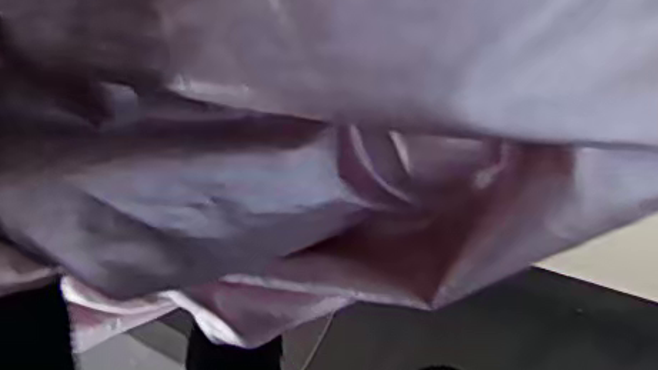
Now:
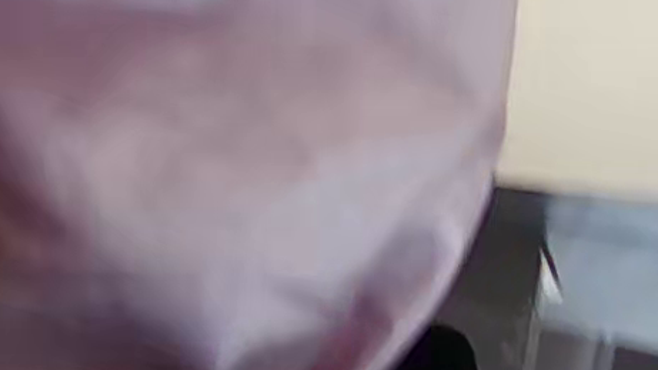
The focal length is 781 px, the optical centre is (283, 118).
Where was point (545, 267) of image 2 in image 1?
out of view
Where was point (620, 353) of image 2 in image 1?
out of view
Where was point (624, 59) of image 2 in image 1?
out of view
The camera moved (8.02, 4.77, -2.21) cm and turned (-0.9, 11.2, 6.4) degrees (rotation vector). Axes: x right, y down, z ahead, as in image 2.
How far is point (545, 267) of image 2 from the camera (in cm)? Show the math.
Match in image 1: out of view, so can't triangulate
Depth ≈ 43.3 cm
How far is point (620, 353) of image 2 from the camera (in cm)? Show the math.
Match in image 1: out of view, so can't triangulate
Depth ≈ 40.4 cm
